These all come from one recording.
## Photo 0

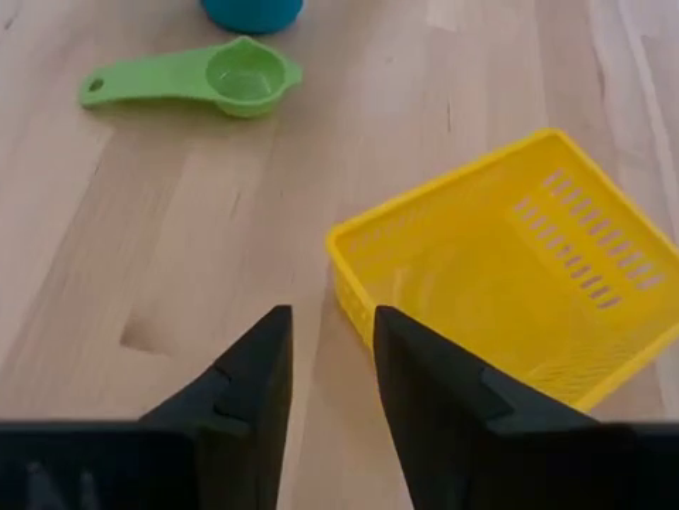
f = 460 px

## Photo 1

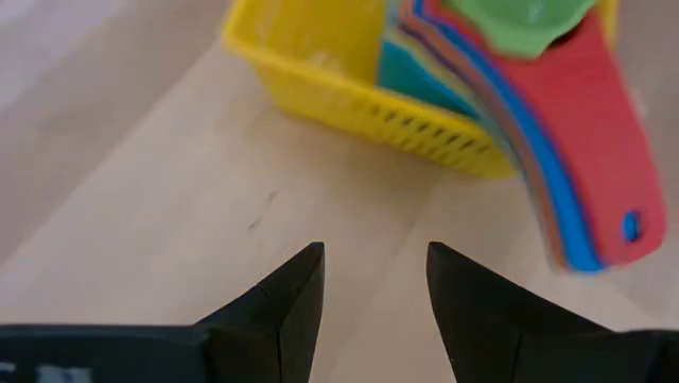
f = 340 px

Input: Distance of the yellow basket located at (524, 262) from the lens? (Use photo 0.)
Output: 27.2 cm
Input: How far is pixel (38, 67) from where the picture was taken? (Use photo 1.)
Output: 17.1 cm
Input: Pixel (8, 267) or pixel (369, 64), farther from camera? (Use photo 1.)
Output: Pixel (369, 64)
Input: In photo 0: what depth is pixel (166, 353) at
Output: 20.3 cm
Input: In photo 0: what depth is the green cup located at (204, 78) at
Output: 26.4 cm
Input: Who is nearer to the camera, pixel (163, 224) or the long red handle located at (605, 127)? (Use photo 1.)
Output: The long red handle located at (605, 127)
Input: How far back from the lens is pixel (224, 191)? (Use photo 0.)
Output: 25.0 cm
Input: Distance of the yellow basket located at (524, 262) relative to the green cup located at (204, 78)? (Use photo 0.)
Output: 21.4 cm
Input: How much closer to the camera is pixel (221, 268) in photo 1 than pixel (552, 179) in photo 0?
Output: 9.6 cm
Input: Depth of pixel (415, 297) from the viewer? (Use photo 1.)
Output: 17.1 cm
